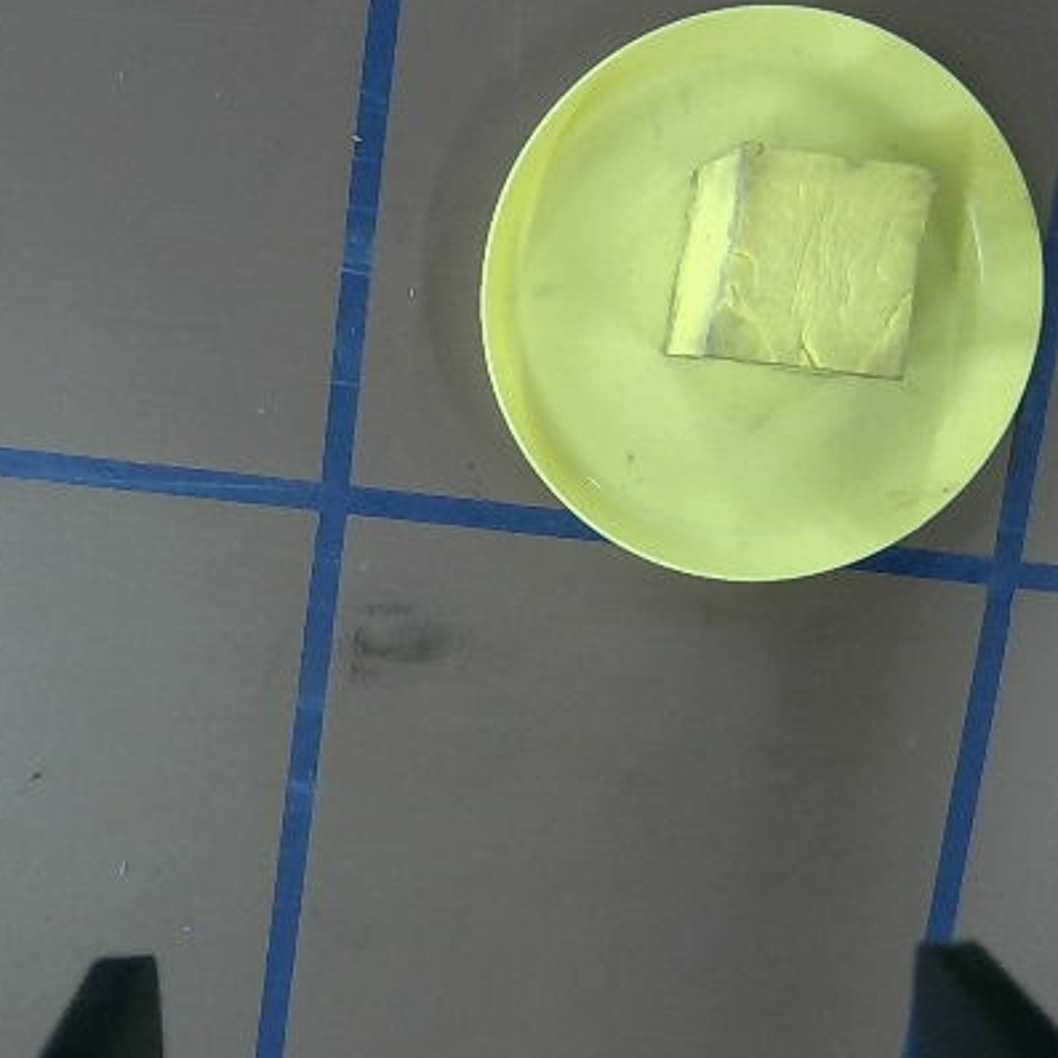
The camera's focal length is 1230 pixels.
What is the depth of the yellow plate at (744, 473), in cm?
39.7
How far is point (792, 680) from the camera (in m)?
0.436
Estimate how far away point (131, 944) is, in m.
0.441
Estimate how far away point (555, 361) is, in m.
0.416
